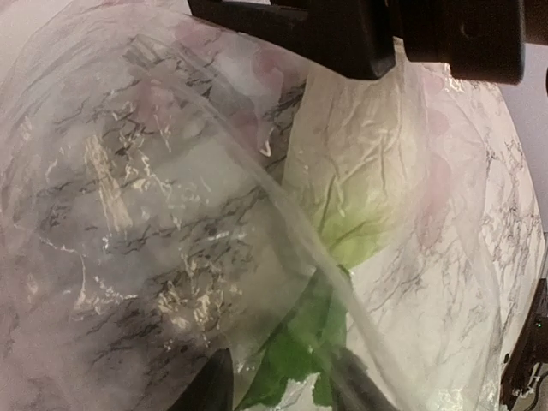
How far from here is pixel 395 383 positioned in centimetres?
13.6

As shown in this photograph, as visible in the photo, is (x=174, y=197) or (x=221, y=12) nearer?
(x=221, y=12)

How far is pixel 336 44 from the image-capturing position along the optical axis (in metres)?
0.055

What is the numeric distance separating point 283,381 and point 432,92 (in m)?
0.227

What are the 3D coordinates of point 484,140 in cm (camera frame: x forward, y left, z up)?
(23.8, -20.9, 7.2)

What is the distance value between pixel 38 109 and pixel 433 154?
0.225 metres

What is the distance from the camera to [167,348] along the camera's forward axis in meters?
0.090

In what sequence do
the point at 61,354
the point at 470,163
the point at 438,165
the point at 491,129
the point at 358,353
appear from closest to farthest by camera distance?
1. the point at 61,354
2. the point at 358,353
3. the point at 438,165
4. the point at 470,163
5. the point at 491,129

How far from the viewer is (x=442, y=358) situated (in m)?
0.159

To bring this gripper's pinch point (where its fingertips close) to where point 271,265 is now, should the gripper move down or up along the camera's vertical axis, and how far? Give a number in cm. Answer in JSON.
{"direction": "up", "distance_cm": 3.2}

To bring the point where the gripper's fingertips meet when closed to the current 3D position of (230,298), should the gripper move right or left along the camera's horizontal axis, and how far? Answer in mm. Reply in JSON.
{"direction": "left", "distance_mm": 19}

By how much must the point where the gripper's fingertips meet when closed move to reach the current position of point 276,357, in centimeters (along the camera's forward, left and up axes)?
(1.2, 0.2, -0.5)

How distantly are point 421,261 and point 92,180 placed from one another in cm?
17.2

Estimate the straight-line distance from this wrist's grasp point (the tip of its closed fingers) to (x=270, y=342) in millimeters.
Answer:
16

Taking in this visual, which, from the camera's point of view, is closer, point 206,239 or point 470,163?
point 206,239

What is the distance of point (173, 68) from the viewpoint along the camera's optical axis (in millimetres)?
105

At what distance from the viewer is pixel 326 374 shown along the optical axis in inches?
4.22

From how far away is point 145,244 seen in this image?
0.304 ft

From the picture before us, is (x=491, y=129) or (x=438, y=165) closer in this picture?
(x=438, y=165)

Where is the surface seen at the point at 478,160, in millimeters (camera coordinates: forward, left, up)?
(222, -184, 47)

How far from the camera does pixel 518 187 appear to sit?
0.281 m

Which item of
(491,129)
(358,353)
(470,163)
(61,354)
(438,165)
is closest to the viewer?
(61,354)

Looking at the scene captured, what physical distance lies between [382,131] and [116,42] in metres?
0.113

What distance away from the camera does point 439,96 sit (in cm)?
20.4

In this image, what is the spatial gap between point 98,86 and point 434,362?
0.780 feet

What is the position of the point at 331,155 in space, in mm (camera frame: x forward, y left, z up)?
(99, -18, 20)
